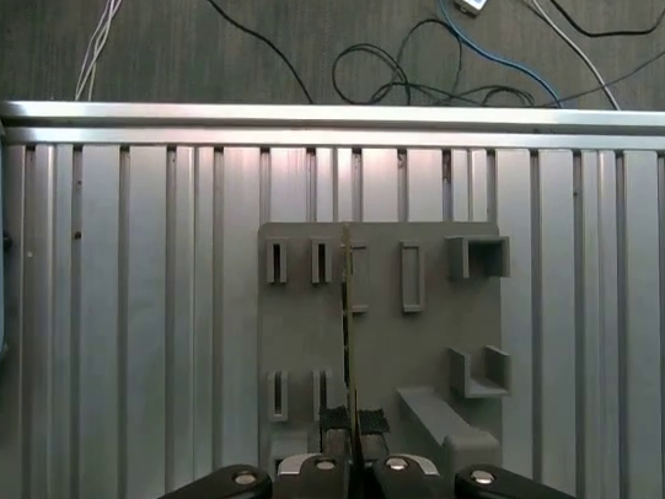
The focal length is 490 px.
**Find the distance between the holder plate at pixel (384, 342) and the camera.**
Close to 0.414 m.

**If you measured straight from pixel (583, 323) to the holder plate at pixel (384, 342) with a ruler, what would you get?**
approx 0.181 m

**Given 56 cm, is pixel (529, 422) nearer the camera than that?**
yes

